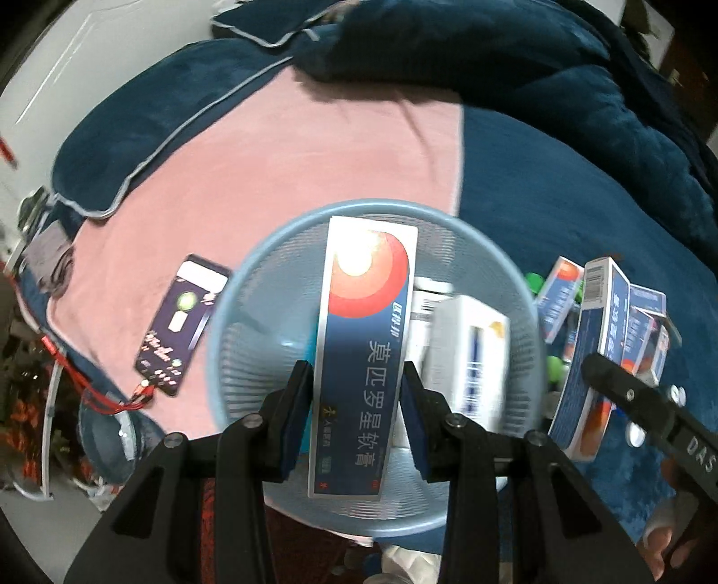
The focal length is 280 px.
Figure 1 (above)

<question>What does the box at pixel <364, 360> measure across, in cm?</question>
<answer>about 3.4 cm</answer>
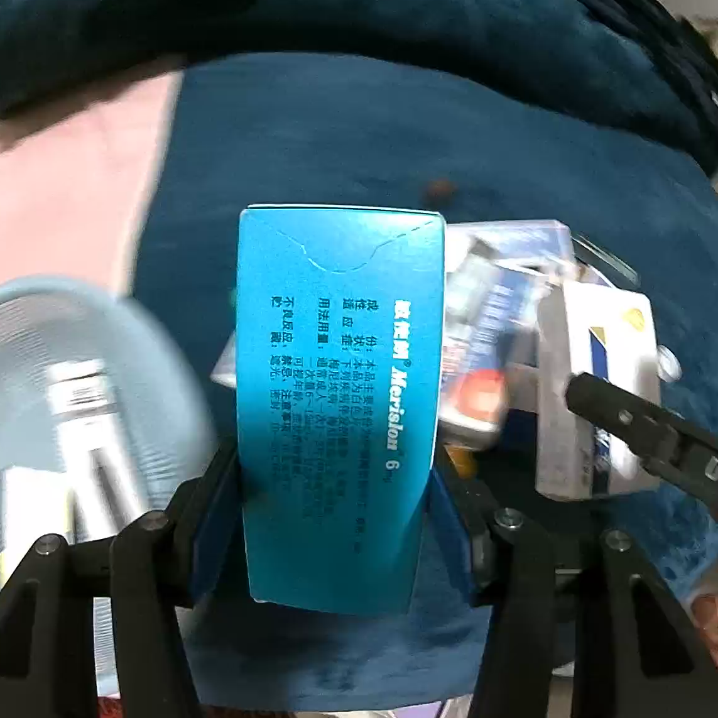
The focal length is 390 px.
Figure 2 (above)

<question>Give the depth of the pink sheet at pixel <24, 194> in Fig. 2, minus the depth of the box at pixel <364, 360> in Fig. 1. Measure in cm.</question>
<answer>19.9 cm</answer>
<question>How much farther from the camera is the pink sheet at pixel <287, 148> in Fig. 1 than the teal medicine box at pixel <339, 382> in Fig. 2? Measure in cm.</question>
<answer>25.9 cm</answer>
